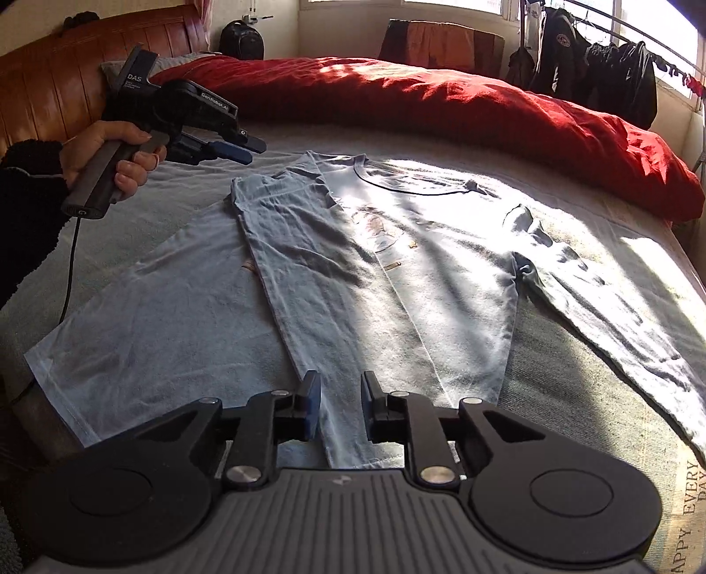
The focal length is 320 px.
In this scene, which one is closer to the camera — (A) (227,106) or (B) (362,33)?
(A) (227,106)

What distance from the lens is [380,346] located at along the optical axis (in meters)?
0.237

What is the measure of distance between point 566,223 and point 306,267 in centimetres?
39.2

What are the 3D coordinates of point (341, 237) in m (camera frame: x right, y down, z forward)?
(0.000, -0.066, 0.323)

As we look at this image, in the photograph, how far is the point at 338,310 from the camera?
0.264 metres

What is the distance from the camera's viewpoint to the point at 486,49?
4.003ft

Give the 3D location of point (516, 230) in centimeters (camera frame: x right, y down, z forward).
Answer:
(21.4, -9.0, 35.4)

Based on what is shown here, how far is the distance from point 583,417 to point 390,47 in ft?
6.357

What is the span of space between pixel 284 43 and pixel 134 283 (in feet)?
8.398

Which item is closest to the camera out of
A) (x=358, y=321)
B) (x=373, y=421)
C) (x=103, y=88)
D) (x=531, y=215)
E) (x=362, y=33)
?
(x=373, y=421)

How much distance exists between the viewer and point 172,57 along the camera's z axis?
1.093 meters

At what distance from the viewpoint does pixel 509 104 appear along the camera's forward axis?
21.31 inches

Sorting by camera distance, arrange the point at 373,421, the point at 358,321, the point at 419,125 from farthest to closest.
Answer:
the point at 419,125 > the point at 358,321 > the point at 373,421

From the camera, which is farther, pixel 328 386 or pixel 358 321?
pixel 358 321

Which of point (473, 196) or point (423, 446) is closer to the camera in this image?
point (423, 446)

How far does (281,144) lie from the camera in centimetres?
61.2

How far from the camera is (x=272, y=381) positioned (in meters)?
0.217

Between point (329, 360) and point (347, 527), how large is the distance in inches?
7.27

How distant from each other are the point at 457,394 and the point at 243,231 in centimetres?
27.1

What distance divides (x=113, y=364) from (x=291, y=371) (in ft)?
0.505

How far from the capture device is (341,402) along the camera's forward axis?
0.206 m

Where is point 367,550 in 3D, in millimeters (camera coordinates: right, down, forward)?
(4, 37, 39)

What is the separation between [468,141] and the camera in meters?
0.610
